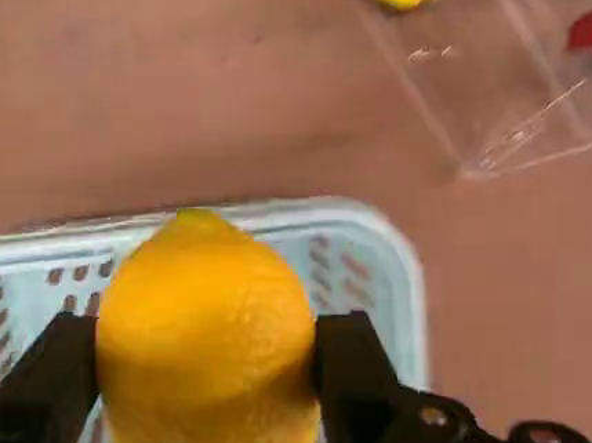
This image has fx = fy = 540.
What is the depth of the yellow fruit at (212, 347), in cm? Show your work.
Actual span ≈ 5.1 cm
Opposite edges: (97, 347), (311, 347)
Apparent span = 311 − 97 = 214 px
Depth = focal length × actual span ÷ apparent span = 540 × 5.1 ÷ 214 = 12.9 cm
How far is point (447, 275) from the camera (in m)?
0.514
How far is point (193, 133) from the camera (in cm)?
46.4
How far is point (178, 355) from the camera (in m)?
0.117
